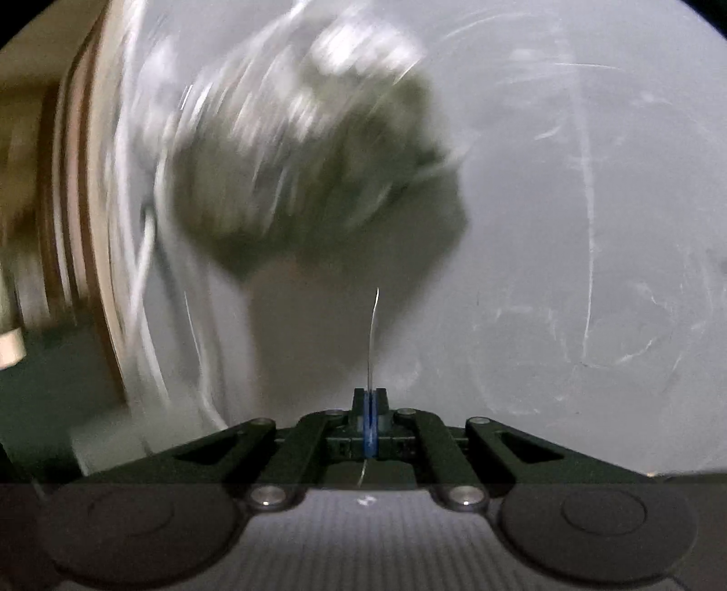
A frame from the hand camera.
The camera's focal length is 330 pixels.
The depth at the spot at pixel 509,47 is 0.227 m.
By my estimate, the spot at pixel 563,112 is 0.228 m from the camera.
The camera is separated from the spot at pixel 365,264 by 0.369 m.
The spot at pixel 363,319 is more remote from the camera than the spot at pixel 357,558 by 0.350 m.
The spot at pixel 509,47 lies at a distance from the spot at pixel 365,264 of about 0.282 m.
